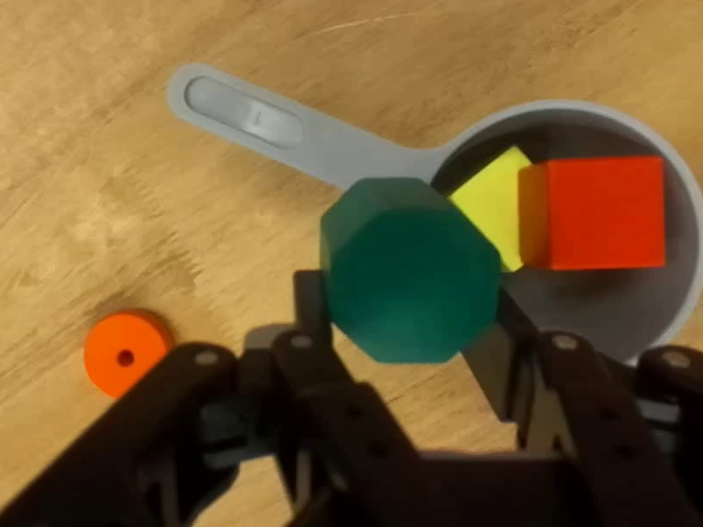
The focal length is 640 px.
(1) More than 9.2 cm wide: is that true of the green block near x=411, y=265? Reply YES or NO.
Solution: NO
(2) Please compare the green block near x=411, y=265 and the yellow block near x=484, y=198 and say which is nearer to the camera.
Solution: green block
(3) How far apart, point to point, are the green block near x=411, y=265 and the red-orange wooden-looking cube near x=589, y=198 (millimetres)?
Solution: 77
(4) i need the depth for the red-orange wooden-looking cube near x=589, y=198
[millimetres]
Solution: 184
